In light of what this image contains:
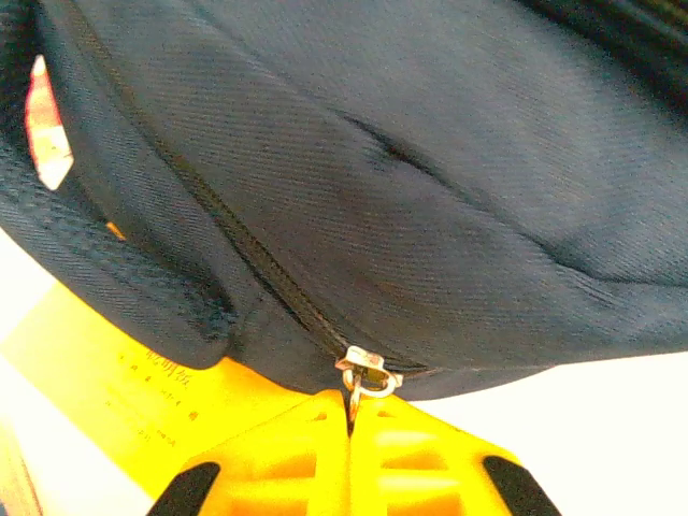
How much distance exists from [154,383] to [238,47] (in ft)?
0.491

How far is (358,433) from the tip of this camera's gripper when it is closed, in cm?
2.3

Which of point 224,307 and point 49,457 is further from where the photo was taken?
point 49,457

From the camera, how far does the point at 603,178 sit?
0.231 feet

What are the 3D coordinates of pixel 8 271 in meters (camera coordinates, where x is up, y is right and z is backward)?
(-0.007, -0.175, -0.218)

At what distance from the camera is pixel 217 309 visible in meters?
0.118

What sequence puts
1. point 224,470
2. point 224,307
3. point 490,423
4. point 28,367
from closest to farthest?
point 224,470 → point 224,307 → point 490,423 → point 28,367

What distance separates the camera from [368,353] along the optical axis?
9.6cm

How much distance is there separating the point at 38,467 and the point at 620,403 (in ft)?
0.775

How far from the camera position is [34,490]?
17.7cm

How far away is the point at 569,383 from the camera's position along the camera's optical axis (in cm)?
15.3

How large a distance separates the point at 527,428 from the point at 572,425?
0.016 metres

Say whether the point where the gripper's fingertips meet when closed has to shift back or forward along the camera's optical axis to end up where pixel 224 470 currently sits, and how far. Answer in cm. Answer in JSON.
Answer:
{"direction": "back", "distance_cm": 3.2}

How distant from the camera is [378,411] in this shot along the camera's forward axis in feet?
0.266

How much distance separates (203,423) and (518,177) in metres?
0.153

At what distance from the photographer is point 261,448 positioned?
0.069 m

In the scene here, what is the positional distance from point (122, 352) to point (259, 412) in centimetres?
6.9

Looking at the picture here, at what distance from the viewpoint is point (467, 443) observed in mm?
68

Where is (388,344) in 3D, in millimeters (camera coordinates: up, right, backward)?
(-19, 10, -92)

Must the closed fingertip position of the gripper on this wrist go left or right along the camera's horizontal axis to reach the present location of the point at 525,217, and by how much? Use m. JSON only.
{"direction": "right", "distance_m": 0.028}

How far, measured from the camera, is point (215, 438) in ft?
0.542

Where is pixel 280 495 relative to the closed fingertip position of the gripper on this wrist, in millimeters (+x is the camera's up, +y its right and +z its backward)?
(1, -11, 34)

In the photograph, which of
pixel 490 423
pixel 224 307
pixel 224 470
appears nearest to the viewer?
pixel 224 470

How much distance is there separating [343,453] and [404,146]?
0.164ft

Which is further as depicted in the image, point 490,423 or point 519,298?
point 490,423

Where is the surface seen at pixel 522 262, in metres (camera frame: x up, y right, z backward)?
(-0.001, 0.030, -0.071)

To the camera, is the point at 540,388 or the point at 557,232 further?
the point at 540,388
